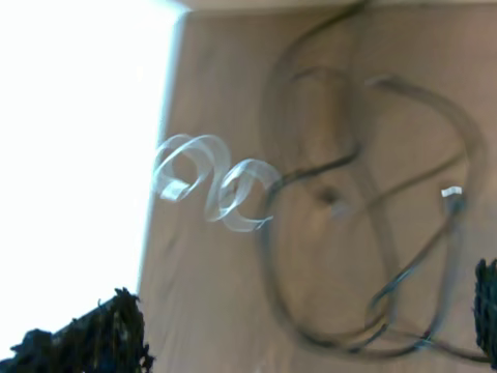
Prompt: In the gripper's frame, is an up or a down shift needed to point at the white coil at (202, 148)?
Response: down

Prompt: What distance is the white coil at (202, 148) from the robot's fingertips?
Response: 44.7cm

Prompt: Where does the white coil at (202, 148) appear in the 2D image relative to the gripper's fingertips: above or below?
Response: above

